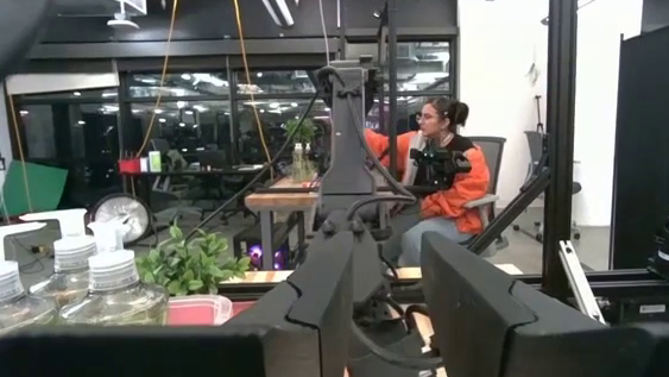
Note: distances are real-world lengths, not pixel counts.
Quick check: how far is the spot at pixel x=101, y=46 from the spot at pixel x=403, y=288?

~4.60 metres.

Can you estimate how far the spot at pixel x=92, y=253 is from the spot at pixel x=507, y=351?

~0.32 metres.

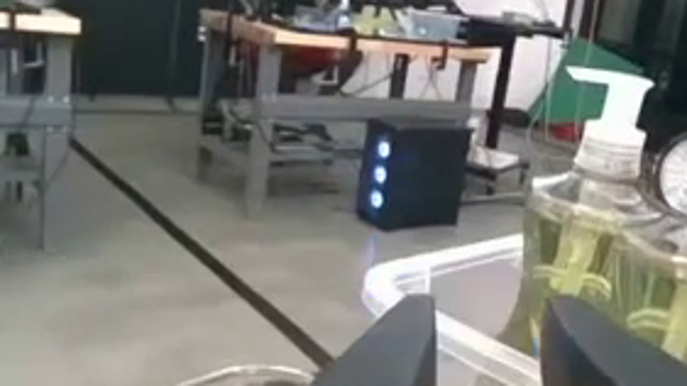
Quick check: how far is the spot at pixel x=639, y=353 from the spot at pixel x=106, y=32?

~4.80 metres.

Can you estimate how far the spot at pixel x=375, y=177 is from the spot at pixel x=72, y=247?

~1.33 metres.

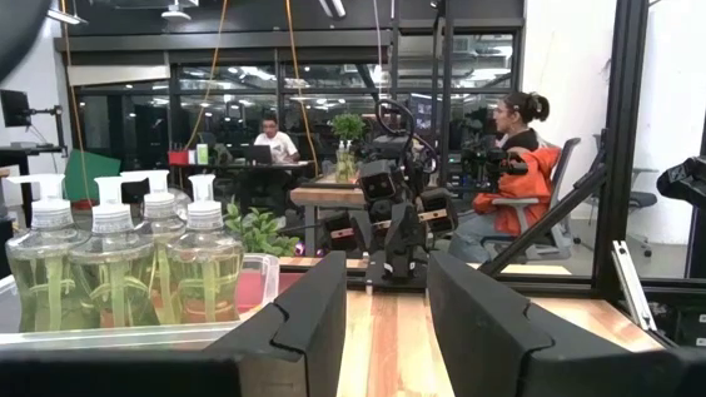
Quick check: how far is the spot at pixel x=217, y=167 from the spot at pixel x=471, y=108?

~2.61 metres.

Can you estimate how far the spot at pixel x=511, y=68 is from the spot at pixel x=20, y=134?

~4.83 metres.

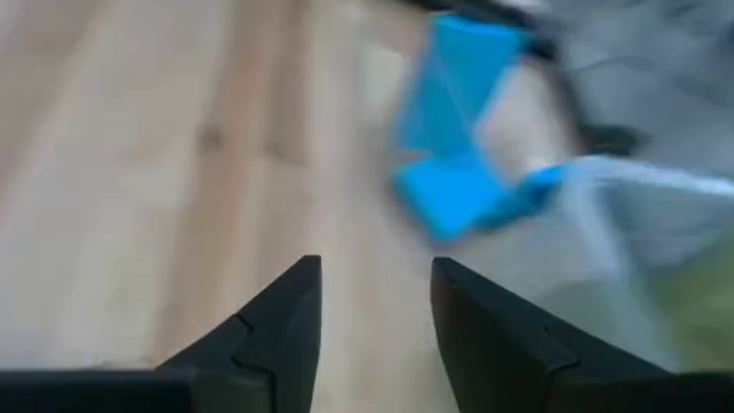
Quick check: how far is the spot at pixel x=353, y=200 from the spot at pixel x=50, y=142?

~0.19 metres.

Can you estimate how far the spot at pixel x=106, y=83 is from the spot at pixel x=419, y=13?

~0.37 metres.

